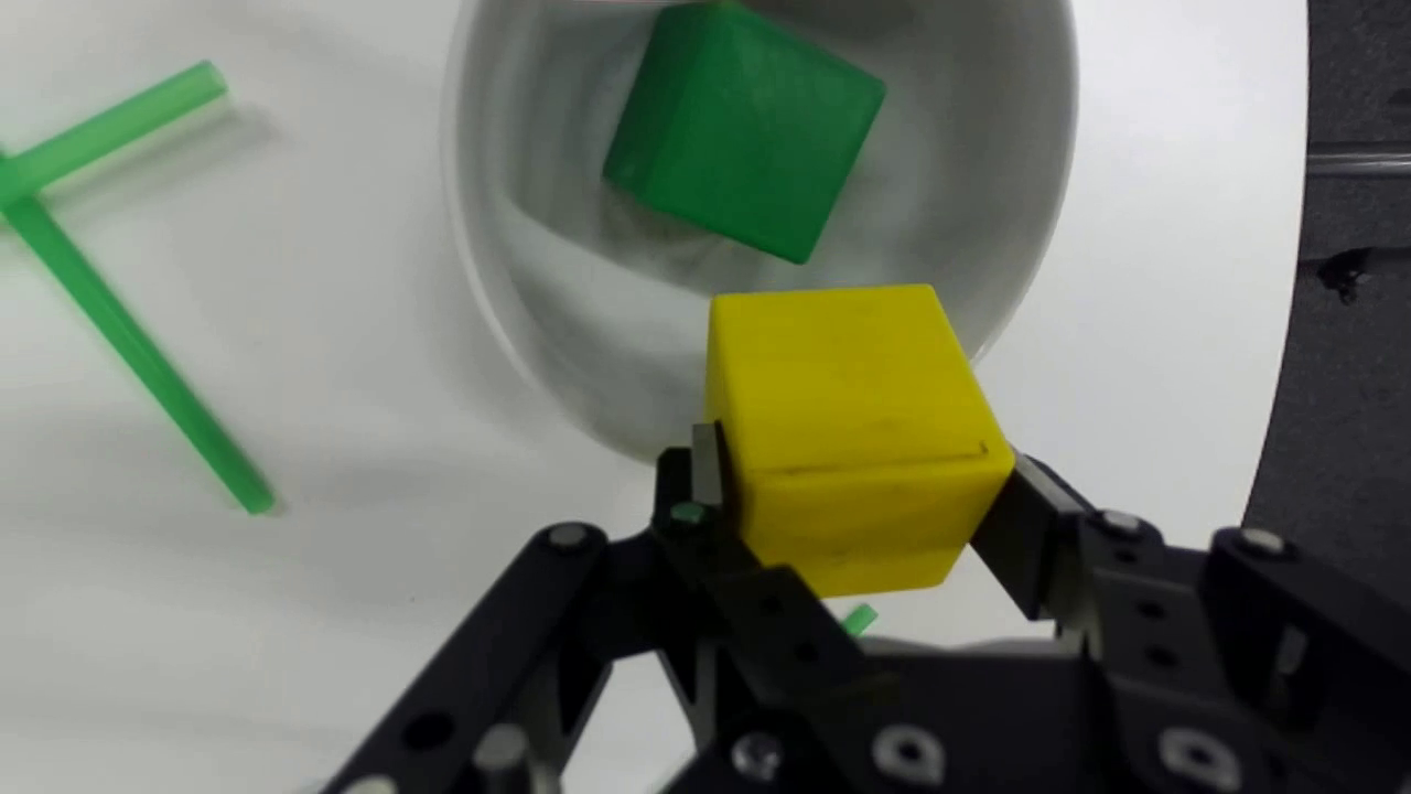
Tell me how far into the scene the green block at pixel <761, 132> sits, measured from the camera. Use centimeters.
18.4 centimeters

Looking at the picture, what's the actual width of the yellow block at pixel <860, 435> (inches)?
2.1 inches

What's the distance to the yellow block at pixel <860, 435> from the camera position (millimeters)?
143 millimeters

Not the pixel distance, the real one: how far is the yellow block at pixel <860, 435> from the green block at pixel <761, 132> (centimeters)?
8.4 centimeters

